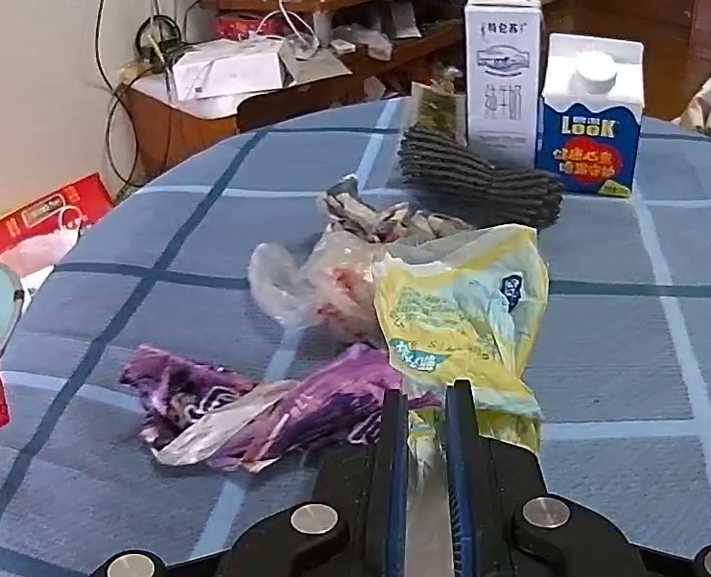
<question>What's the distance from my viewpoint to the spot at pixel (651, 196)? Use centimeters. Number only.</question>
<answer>39.4</answer>
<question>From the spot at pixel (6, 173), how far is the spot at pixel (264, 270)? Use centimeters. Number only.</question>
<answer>129.5</answer>
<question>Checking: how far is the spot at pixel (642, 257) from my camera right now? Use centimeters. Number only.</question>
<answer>34.1</answer>
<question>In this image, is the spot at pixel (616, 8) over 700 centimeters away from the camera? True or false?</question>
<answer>False</answer>
